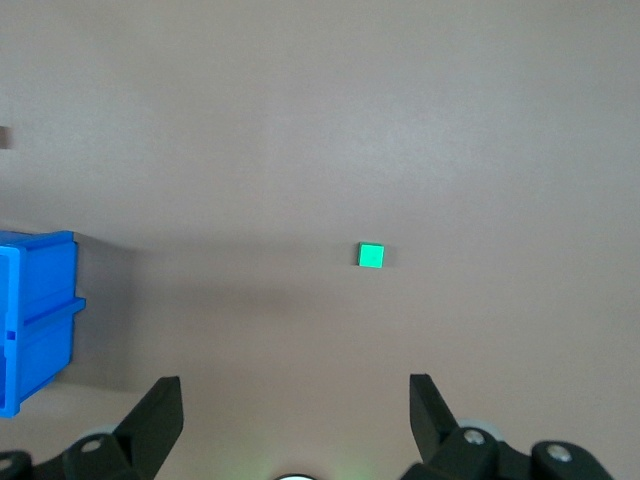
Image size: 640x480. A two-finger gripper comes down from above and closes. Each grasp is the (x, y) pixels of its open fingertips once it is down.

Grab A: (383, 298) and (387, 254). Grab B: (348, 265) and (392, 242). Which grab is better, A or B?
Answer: B

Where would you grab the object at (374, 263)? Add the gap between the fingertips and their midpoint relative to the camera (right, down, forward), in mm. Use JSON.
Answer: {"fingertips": [[353, 252], [387, 253]], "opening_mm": 56, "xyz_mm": [79, 19, 639]}

